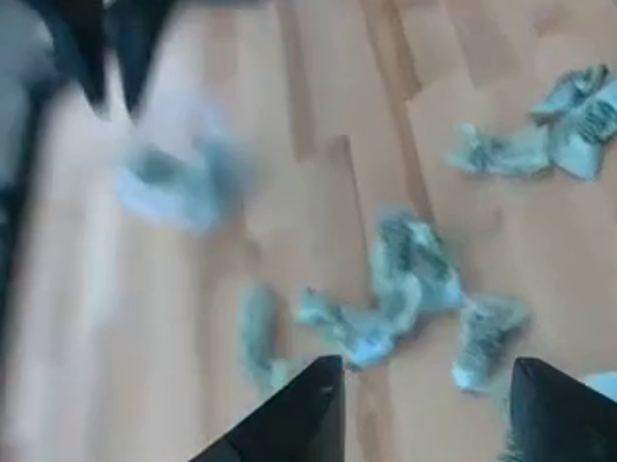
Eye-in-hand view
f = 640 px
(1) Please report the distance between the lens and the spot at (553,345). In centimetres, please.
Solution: 27.3 cm.
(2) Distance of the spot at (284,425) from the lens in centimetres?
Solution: 7.8 cm.
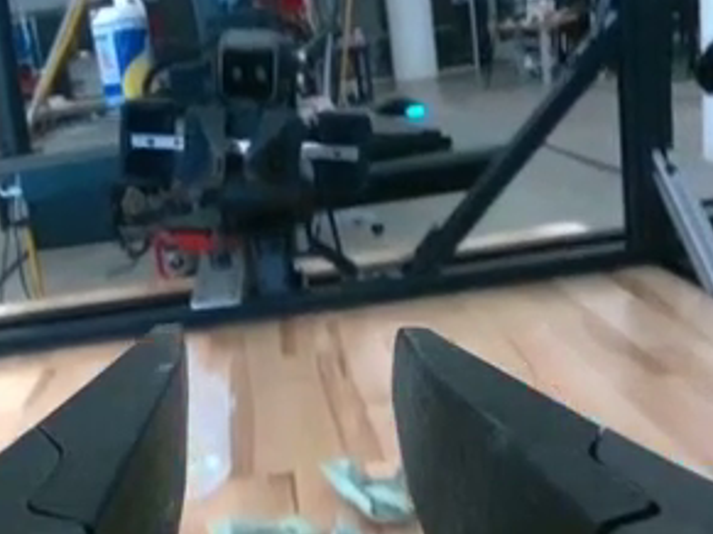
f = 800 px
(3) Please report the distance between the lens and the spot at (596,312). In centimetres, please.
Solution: 72.7 cm.
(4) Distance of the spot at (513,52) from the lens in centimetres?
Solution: 433.2 cm.
